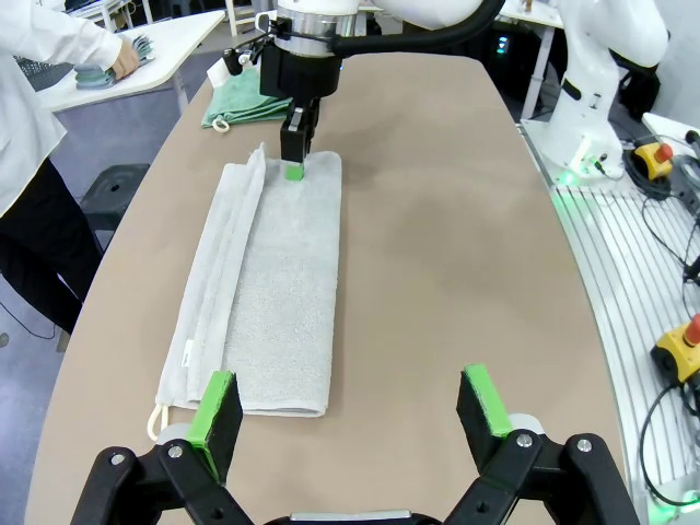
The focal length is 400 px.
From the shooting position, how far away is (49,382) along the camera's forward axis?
1.23 metres

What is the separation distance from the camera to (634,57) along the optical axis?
0.48 meters

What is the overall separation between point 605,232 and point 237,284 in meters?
0.66

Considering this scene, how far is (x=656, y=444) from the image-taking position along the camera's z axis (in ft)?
1.34

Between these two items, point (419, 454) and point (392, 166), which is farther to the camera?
point (392, 166)

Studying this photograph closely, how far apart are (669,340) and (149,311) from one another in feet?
2.34

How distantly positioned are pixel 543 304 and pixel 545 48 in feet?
5.89

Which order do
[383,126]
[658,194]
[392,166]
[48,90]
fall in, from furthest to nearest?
[48,90], [658,194], [383,126], [392,166]

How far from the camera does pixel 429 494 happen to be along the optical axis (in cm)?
28.9

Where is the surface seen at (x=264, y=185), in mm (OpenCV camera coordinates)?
(-114, -113, 519)

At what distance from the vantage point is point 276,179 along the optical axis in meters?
0.52

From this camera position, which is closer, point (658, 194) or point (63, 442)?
point (63, 442)

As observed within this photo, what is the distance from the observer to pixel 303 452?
0.31 m

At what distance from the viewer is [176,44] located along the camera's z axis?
945 mm

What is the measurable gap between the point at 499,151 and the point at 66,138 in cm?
303.3

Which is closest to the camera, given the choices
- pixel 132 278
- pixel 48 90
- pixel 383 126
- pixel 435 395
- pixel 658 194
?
pixel 435 395

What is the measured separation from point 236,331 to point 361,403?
0.14 meters

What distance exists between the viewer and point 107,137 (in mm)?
2272

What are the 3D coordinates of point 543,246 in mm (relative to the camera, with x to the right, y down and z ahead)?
(239, -28, 449)

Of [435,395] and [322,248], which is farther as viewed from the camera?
[322,248]

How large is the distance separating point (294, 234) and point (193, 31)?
0.99 metres

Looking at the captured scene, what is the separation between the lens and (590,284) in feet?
1.91

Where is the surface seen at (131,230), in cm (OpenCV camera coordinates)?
(-29.2, -5.2, 47.9)
